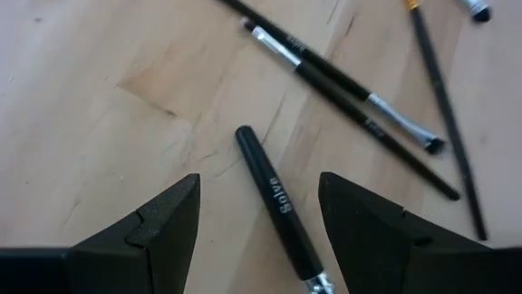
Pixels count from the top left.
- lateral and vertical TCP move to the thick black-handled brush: right by 10 mm, down by 20 mm
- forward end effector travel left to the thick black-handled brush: 16 mm
